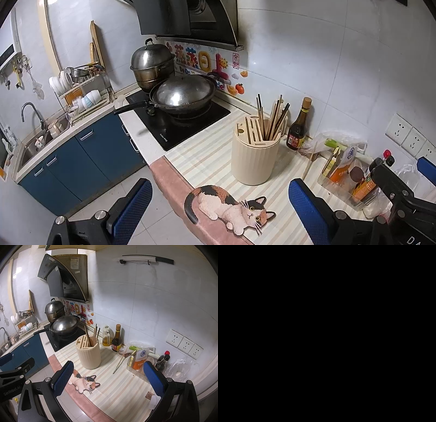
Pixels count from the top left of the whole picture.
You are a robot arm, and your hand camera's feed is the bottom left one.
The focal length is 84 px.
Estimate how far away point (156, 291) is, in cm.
33.5
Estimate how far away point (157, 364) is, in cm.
40.2
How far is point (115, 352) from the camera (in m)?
0.702
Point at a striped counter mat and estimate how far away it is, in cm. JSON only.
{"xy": [122, 384], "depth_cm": 48.0}
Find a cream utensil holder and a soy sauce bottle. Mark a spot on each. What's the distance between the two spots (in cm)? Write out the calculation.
Cream utensil holder: pixel (89, 354), depth ≈ 46.1 cm
Soy sauce bottle: pixel (116, 340), depth ≈ 63.9 cm
Difference in the image plane ≈ 18.6 cm
Depth difference = 63.9 - 46.1 = 17.8 cm
Straight-line distance = √(difference in the image plane² + depth difference²) = √(18.6² + 17.8²) = 25.7 cm
